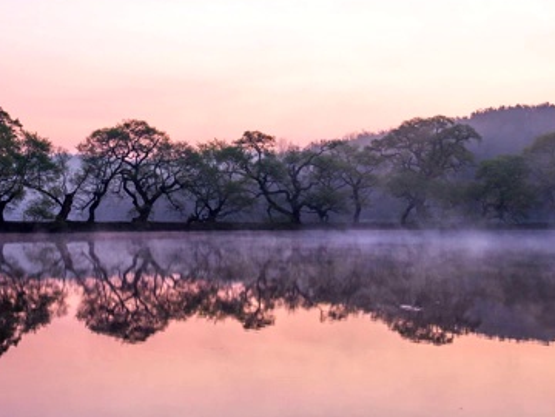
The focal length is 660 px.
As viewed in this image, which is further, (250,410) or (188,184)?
(188,184)

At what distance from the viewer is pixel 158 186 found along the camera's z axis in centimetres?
4916

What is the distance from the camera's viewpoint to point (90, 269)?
20.2 meters

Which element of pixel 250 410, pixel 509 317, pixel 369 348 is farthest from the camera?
pixel 509 317

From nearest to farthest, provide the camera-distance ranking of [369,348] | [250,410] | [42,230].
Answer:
[250,410] < [369,348] < [42,230]

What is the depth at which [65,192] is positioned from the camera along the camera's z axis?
4367 centimetres

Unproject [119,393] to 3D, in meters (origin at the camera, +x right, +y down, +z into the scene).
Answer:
(-1.70, 1.99, 6.96)

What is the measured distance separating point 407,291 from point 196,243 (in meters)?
21.5

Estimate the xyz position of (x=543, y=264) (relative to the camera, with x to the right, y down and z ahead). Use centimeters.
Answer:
(962, 205, 2521)

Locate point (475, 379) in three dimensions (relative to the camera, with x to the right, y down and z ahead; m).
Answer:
(2.34, 2.03, 8.17)

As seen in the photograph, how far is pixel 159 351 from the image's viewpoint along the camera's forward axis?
9.01 m

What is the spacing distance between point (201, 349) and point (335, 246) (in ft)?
87.2

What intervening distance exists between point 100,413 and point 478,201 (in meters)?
56.5

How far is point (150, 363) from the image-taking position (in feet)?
27.2

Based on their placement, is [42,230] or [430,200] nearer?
[42,230]

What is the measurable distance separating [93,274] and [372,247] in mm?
18928

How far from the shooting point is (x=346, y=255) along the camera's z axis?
28.3 meters

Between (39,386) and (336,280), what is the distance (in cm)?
1205

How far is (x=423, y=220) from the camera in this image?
195 feet

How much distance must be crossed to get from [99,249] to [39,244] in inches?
182

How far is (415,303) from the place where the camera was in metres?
14.4

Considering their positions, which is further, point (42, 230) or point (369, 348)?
point (42, 230)

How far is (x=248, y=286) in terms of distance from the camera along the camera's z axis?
54.3 feet
